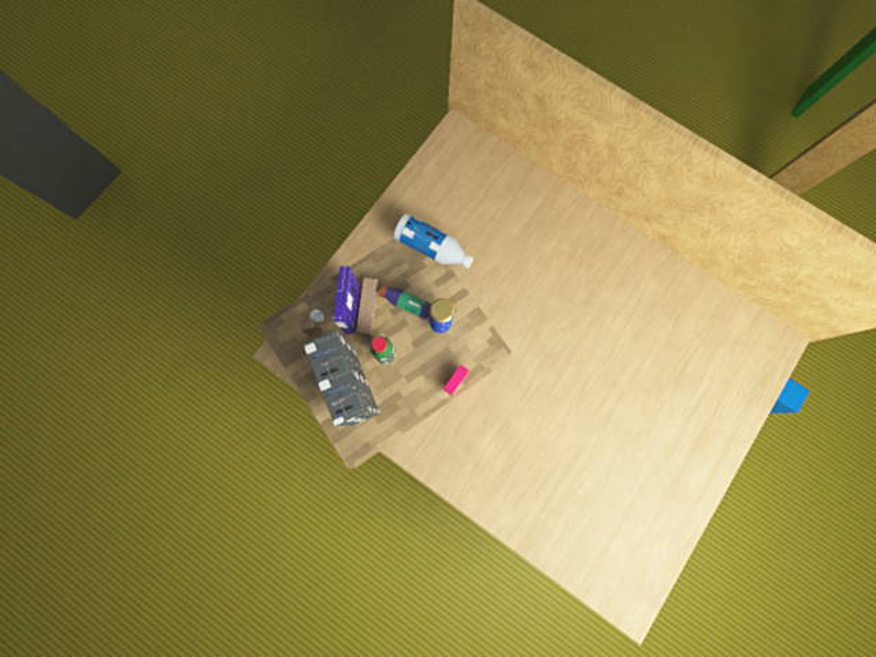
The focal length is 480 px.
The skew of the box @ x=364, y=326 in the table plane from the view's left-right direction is 84 deg.
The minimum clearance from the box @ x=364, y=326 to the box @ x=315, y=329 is 83 mm.
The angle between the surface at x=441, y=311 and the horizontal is 1 deg.
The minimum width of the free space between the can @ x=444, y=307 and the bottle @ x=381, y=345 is 100 mm.
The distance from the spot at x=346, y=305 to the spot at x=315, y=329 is 120 mm.
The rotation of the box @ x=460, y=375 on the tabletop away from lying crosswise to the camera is 54 deg.
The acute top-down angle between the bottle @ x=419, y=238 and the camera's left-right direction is 29 deg.
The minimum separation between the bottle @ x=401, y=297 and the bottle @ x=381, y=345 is 86 mm.
